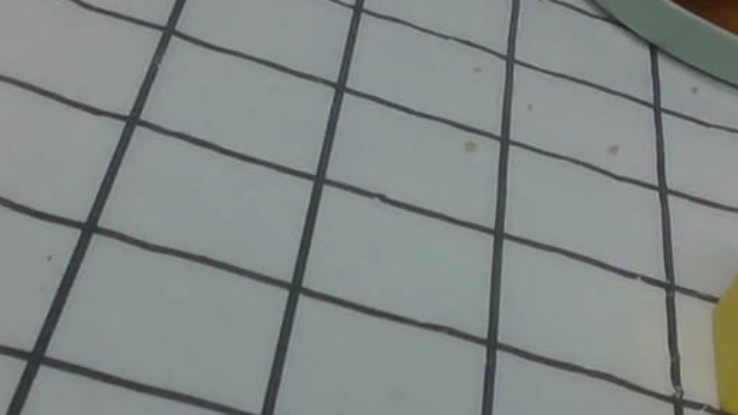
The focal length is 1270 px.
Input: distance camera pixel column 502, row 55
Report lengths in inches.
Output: Approx. 15.3 in.
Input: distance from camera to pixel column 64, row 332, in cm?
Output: Approx. 25.7 cm.
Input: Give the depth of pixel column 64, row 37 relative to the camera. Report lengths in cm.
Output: Approx. 33.0 cm.
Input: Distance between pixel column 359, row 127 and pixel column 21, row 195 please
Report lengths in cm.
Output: Approx. 9.6 cm.
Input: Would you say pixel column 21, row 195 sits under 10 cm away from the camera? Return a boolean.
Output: False
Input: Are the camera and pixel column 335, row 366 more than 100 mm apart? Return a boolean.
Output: True
